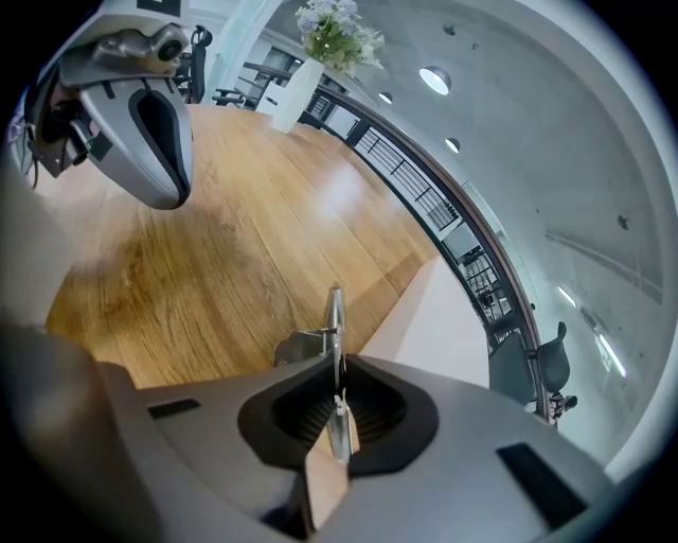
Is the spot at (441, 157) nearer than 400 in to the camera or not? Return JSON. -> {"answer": true}
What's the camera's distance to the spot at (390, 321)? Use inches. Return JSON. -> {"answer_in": 7.3}
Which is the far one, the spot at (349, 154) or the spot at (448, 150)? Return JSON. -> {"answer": "spot at (448, 150)"}
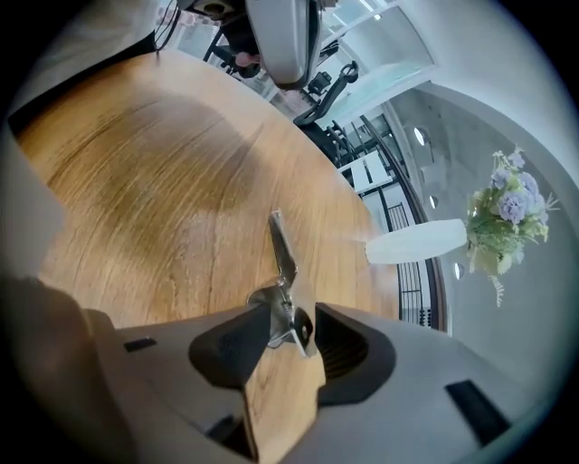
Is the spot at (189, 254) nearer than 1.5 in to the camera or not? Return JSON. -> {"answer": false}
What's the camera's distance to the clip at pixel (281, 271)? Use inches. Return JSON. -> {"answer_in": 5.1}
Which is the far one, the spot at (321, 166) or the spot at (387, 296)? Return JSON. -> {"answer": "spot at (387, 296)"}
